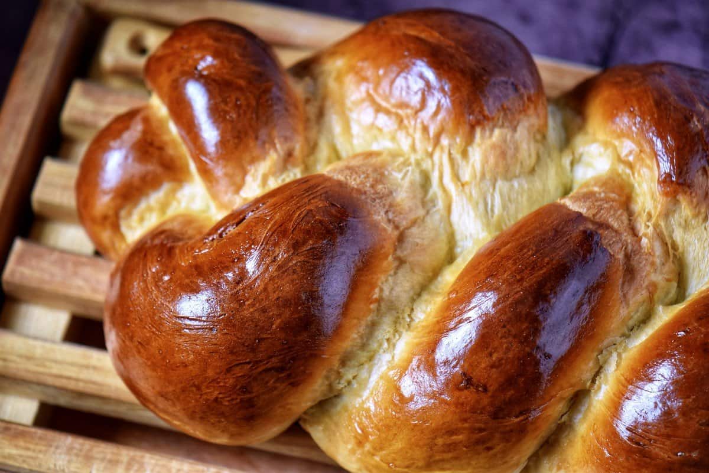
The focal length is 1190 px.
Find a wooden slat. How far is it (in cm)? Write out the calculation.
Pixel: (94, 107)
Edges: (59, 121), (146, 93)
Span in the image = sqrt((146 - 59)^2 + (121 - 93)^2) = 91 px
Real span ≈ 3.5 cm
Distance from the camera = focal length * real span / span in the image = 1190 * 3.5 / 91 = 45.8 cm
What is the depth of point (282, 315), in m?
0.350
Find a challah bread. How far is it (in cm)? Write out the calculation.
Pixel: (325, 123)
Edges: (91, 144), (555, 113)
Span in the image = sqrt((555 - 91)^2 + (144 - 113)^2) = 465 px
Real span ≈ 14.9 cm
Distance from the camera = focal length * real span / span in the image = 1190 * 14.9 / 465 = 38.1 cm
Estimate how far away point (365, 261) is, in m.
0.353
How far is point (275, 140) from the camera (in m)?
0.374
